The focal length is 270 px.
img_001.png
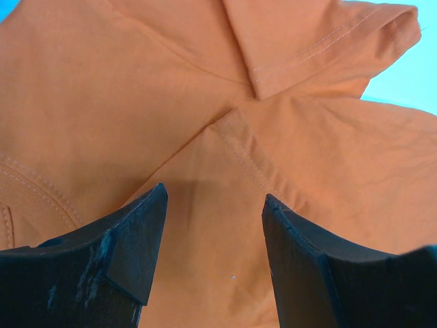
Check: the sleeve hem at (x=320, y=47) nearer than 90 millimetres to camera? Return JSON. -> {"result": false}
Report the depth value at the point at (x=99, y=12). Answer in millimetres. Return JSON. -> {"result_mm": 140}
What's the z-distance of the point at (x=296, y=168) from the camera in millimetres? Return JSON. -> {"result_mm": 200}
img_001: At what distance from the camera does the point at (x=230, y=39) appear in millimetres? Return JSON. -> {"result_mm": 164}
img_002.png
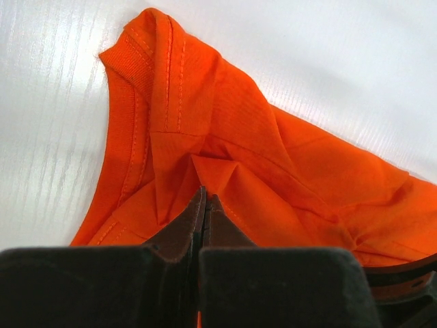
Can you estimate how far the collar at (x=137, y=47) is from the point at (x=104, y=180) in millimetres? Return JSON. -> {"result_mm": 86}
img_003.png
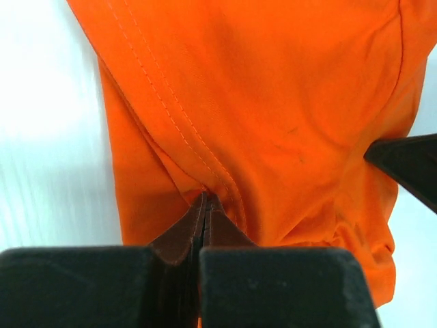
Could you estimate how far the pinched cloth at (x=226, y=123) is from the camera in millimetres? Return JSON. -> {"result_mm": 139}
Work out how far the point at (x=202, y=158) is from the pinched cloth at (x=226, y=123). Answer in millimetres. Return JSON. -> {"result_mm": 22}
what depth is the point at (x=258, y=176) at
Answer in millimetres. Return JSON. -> {"result_mm": 151}
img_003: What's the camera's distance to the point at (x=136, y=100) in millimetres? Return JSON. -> {"result_mm": 120}
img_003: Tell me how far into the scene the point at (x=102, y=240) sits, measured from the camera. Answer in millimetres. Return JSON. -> {"result_mm": 132}
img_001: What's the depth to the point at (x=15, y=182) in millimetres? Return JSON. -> {"result_mm": 141}
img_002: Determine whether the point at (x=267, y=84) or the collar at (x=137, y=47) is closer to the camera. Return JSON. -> {"result": "collar at (x=137, y=47)"}
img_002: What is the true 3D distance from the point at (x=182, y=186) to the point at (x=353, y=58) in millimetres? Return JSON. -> {"result_mm": 170}
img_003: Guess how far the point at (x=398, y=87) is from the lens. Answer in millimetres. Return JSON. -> {"result_mm": 176}
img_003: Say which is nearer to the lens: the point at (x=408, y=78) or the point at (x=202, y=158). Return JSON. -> {"result": "point at (x=202, y=158)"}
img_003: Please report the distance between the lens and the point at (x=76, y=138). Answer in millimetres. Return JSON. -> {"result_mm": 116}
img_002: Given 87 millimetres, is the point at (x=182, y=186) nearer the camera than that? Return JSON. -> {"result": false}
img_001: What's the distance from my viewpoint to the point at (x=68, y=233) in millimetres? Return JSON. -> {"result_mm": 91}
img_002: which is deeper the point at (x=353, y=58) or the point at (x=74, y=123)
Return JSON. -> {"result": "point at (x=353, y=58)"}
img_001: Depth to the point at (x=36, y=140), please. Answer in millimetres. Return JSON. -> {"result_mm": 141}
